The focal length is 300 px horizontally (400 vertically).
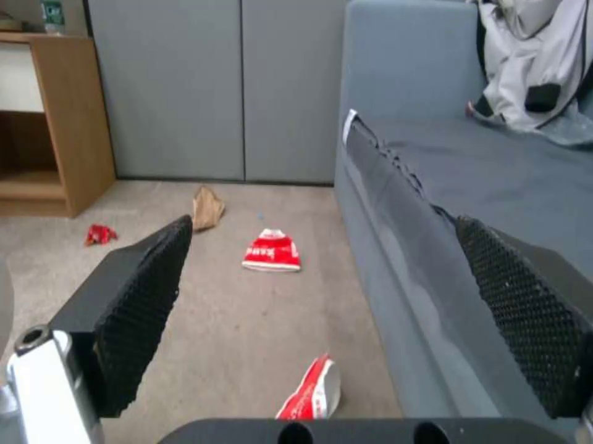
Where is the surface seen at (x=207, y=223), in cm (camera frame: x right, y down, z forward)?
(-32.3, 2.6, 108.4)

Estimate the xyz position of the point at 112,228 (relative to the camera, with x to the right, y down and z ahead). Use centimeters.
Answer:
(-64.1, 4.0, 104.7)

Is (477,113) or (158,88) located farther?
(158,88)

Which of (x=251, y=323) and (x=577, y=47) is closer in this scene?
(x=251, y=323)

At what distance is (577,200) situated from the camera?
0.488 m

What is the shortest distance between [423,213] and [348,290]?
373 mm

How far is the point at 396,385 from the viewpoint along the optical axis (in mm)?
591

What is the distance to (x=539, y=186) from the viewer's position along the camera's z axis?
0.516m

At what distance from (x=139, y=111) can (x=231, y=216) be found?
565mm

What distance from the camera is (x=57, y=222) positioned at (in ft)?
3.459

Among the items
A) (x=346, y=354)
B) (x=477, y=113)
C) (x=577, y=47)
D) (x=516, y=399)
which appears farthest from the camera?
(x=477, y=113)

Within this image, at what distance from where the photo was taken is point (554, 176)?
1.810 ft

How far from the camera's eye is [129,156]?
4.450 feet

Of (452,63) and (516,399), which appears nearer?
(516,399)

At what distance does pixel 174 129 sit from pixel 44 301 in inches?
29.17

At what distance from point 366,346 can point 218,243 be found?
1.782 feet

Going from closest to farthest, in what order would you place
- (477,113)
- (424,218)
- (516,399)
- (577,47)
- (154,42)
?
1. (516,399)
2. (424,218)
3. (577,47)
4. (477,113)
5. (154,42)

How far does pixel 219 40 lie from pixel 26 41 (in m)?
0.608

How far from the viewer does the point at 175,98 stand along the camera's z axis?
1294 millimetres

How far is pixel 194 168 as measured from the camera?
54.90 inches

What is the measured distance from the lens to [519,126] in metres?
0.915

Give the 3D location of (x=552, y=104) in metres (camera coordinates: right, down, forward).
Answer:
(0.743, -0.236, 0.886)

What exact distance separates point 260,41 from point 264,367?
99.3 cm
